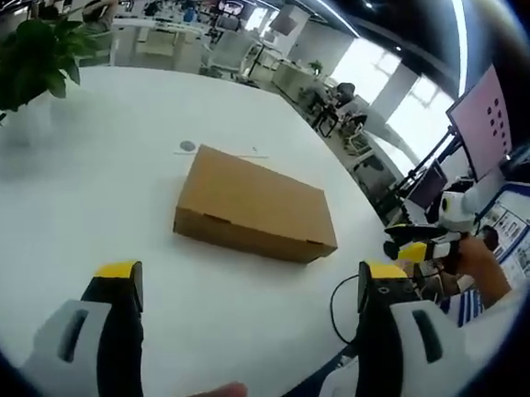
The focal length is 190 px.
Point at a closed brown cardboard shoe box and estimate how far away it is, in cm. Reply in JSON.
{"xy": [254, 204], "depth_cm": 31.7}
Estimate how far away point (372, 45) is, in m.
3.580
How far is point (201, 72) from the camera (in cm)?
249.8
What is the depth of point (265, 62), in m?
4.241
